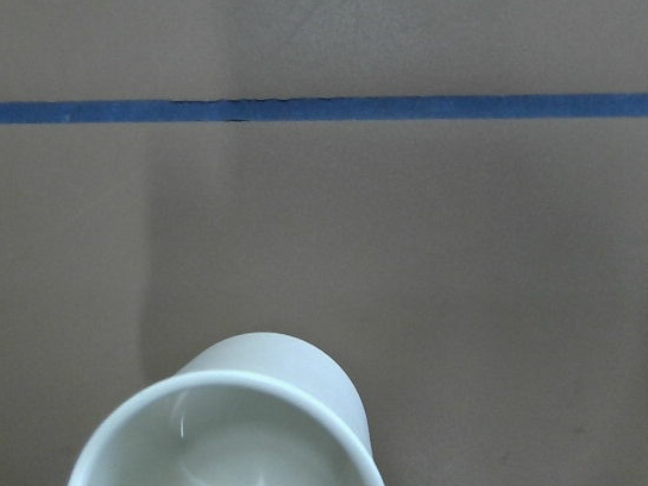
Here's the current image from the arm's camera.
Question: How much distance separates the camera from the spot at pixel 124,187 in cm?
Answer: 24.6 cm

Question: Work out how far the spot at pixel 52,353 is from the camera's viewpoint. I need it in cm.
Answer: 24.9 cm

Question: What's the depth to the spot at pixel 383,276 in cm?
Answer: 24.4 cm

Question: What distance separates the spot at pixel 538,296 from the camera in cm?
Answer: 24.2 cm

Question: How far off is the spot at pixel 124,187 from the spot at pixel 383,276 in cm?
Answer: 12.3 cm

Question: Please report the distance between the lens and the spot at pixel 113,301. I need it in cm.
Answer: 24.7 cm

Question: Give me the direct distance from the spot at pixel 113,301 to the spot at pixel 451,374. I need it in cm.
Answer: 15.5 cm

